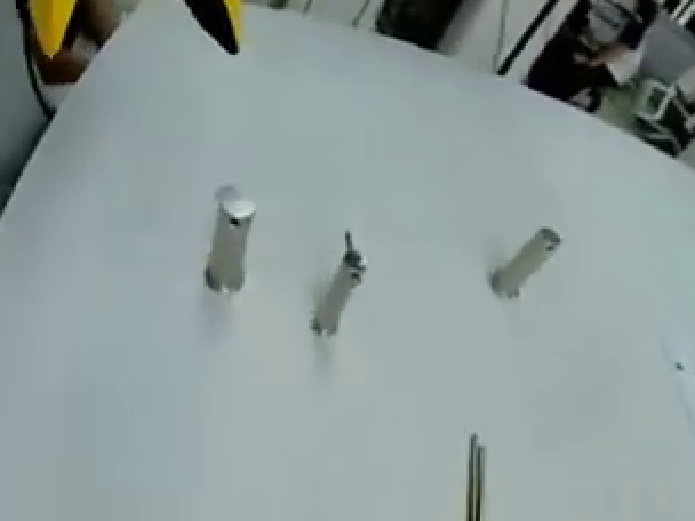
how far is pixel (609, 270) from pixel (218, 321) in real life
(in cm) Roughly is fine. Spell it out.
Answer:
Thirty-eight centimetres.
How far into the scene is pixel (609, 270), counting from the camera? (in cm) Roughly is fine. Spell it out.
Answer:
Forty-four centimetres.
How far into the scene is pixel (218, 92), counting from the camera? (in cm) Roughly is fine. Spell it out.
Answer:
Forty-two centimetres.
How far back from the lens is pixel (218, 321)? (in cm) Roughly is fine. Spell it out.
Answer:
Twenty-seven centimetres.
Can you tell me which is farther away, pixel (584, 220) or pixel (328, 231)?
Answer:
Pixel (584, 220).
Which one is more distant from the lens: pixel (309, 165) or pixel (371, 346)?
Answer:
Pixel (309, 165).
